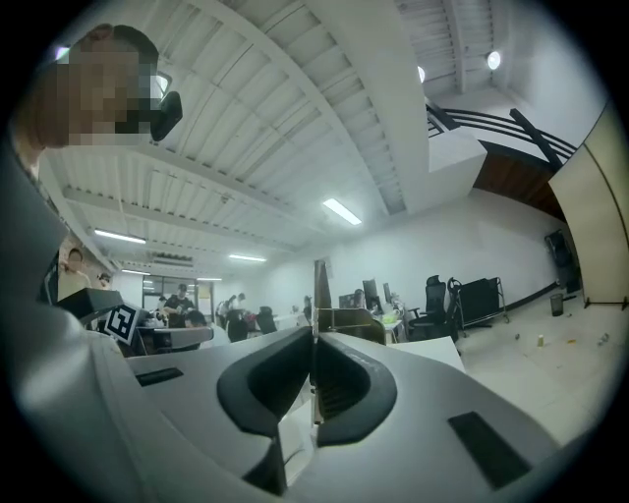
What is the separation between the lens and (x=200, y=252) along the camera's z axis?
14.885 ft

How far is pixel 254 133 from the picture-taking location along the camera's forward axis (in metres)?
1.515

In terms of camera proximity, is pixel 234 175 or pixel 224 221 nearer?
pixel 234 175

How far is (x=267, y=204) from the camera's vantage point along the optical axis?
2.721m

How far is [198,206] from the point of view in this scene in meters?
2.548

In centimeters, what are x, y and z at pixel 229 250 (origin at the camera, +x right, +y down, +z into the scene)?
(-297.9, -13.9, 495.1)

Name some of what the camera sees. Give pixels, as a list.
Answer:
- blade [316,280]

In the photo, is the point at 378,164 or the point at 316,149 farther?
the point at 378,164

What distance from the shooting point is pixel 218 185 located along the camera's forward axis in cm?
195.5

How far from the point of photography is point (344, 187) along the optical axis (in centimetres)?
281.6

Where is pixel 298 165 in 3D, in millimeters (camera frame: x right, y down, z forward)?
(-220, -1423, 2170)

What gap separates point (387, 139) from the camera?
1.760 meters

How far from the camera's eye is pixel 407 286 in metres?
3.274

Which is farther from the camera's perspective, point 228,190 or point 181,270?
point 181,270

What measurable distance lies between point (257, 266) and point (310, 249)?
8.132 feet

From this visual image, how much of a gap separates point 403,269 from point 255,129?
13.482 feet

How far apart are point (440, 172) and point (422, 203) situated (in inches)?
48.26

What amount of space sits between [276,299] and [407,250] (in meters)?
4.583
